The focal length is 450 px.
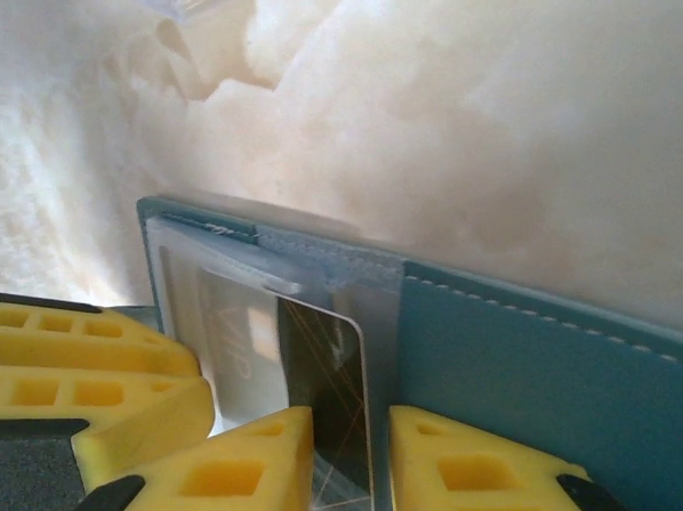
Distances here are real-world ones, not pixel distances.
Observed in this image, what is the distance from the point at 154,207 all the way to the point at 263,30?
67 millimetres

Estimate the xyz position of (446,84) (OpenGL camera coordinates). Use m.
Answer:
(0.016, 0.026, -0.069)

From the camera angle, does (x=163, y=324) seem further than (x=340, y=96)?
Yes

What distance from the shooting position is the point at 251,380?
0.366 ft

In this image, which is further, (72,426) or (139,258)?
(139,258)

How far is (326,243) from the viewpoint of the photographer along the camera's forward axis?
92 mm

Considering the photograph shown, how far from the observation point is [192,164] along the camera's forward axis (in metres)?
0.123

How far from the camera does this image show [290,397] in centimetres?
10.1

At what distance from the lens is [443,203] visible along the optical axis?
7.5cm

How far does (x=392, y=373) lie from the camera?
86 millimetres

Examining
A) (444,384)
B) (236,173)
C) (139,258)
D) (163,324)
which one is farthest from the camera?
(139,258)

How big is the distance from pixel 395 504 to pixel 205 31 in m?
0.108

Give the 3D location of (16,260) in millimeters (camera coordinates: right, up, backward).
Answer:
(-216, -3, -299)

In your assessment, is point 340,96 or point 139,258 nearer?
point 340,96

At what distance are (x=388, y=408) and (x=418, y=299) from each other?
2.5cm

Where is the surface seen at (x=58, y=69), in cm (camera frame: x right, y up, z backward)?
(-10.3, 6.8, -16.5)

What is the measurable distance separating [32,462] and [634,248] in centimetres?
10.6

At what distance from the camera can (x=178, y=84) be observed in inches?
4.59

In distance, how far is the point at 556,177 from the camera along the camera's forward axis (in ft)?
0.204

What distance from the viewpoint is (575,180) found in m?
0.061

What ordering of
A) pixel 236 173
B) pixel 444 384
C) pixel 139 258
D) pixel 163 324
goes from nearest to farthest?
pixel 444 384 → pixel 236 173 → pixel 163 324 → pixel 139 258

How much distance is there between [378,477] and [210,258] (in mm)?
62

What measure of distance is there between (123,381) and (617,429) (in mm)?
100
